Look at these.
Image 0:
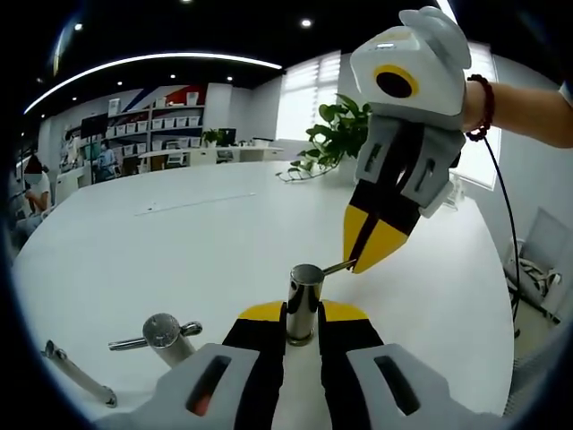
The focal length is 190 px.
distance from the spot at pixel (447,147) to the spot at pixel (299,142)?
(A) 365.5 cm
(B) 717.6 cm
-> A
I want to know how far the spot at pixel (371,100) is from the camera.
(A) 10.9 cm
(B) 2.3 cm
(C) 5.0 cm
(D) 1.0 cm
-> A
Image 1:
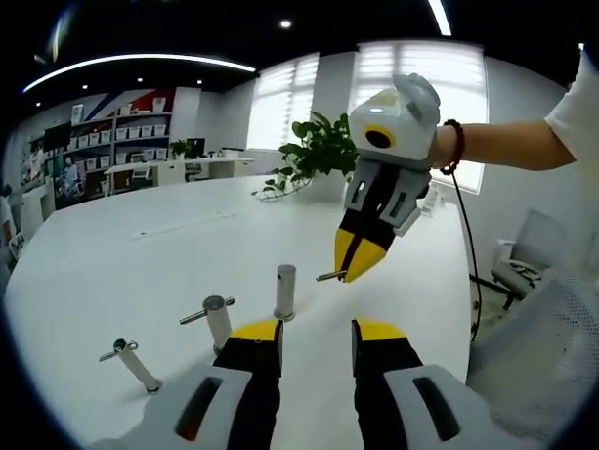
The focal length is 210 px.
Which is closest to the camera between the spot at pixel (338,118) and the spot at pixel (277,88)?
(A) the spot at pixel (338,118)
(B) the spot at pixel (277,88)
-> A
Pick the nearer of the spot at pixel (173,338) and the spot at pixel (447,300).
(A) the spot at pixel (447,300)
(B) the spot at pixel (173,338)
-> B
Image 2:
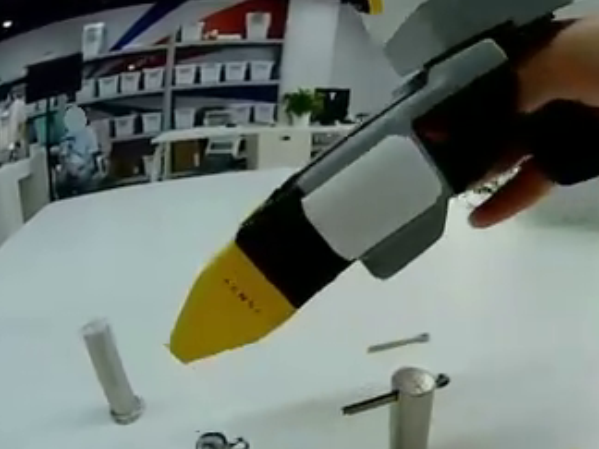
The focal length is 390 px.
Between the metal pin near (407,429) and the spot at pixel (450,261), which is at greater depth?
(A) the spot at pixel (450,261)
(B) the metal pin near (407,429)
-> A
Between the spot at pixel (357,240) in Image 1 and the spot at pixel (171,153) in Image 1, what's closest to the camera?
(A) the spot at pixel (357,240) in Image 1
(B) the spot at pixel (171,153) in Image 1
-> A
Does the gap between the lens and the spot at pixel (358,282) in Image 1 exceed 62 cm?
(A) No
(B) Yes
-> A
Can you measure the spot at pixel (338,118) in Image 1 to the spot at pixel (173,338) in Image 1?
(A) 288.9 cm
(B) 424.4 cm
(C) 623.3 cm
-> A
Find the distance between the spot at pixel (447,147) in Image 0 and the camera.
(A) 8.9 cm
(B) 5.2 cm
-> A
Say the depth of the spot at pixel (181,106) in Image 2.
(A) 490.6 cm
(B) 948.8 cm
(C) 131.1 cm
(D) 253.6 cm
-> A
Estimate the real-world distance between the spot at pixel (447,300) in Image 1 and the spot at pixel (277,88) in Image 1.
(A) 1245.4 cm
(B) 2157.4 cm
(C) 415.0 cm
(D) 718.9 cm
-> C
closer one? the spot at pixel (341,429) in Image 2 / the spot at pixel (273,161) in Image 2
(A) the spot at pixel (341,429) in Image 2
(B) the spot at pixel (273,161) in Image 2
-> A
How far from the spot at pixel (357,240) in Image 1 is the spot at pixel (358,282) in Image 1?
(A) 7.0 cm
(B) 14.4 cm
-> B
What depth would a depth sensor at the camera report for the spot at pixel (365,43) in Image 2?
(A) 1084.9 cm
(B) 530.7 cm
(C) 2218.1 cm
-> B
